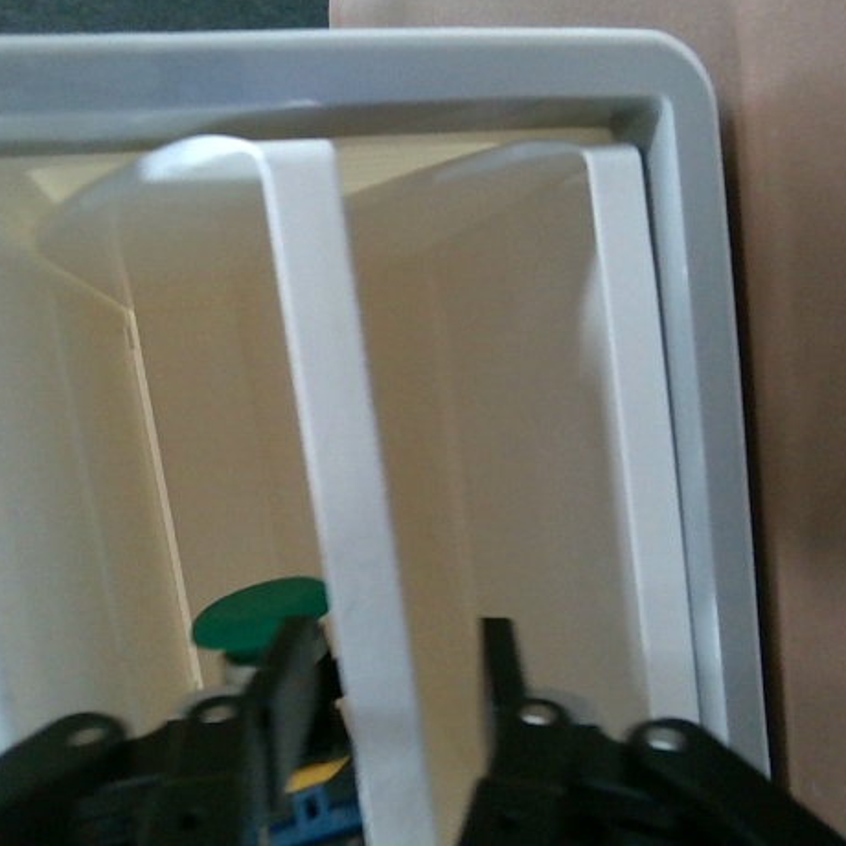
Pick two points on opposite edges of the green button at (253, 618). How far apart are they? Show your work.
Real size: about 3.3 cm
Endpoints: (212, 648), (312, 577)
Size in pixels = sqrt((312 - 212)^2 + (648 - 577)^2) = 123 px
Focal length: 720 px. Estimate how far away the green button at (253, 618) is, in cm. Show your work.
Depth = focal length * real size / size in pixels = 720 * 3.3 / 123 = 19.3 cm
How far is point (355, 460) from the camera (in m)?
0.117
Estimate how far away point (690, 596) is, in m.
0.156
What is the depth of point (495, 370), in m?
0.203
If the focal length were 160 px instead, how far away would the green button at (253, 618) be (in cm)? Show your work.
Depth = focal length * real size / size in pixels = 160 * 3.3 / 123 = 4.3 cm
